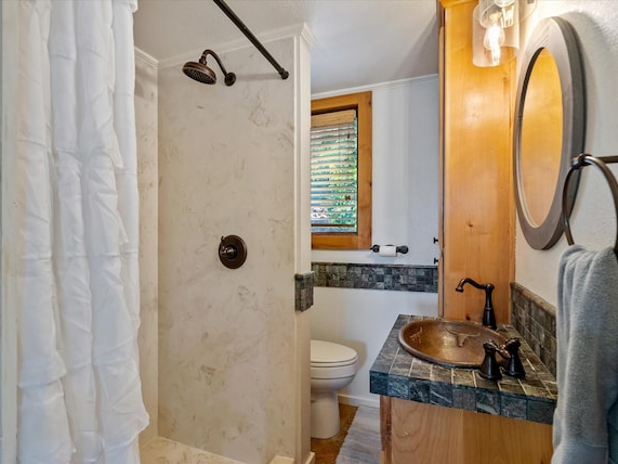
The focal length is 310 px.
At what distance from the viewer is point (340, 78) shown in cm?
206

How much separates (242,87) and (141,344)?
1463mm

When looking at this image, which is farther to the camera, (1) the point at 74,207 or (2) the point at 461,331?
(2) the point at 461,331

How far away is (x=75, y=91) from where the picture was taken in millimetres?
591

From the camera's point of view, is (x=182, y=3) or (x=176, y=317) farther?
(x=176, y=317)

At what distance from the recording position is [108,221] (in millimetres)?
616

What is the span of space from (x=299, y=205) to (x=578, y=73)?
3.45ft

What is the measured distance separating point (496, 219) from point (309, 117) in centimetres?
101

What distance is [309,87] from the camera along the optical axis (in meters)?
1.58

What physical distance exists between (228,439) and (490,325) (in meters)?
1.38

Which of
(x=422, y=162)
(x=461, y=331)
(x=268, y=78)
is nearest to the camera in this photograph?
(x=461, y=331)

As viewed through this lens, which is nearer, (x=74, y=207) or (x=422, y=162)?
(x=74, y=207)

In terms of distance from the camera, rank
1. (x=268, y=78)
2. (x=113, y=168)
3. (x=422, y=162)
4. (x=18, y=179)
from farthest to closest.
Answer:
1. (x=422, y=162)
2. (x=268, y=78)
3. (x=113, y=168)
4. (x=18, y=179)

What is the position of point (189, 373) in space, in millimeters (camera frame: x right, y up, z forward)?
(-650, -771, 1696)

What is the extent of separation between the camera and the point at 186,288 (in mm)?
1708

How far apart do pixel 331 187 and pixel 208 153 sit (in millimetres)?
959

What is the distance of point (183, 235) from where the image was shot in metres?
1.72

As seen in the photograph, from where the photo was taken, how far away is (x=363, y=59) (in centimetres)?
183

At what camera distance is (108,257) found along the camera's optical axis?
622mm

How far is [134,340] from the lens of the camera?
0.67 meters

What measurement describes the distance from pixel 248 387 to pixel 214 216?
0.89 meters

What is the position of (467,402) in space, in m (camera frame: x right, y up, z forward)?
(0.41, -0.44, 0.81)

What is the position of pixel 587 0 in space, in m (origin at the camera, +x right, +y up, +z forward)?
(0.67, 0.56, 0.75)
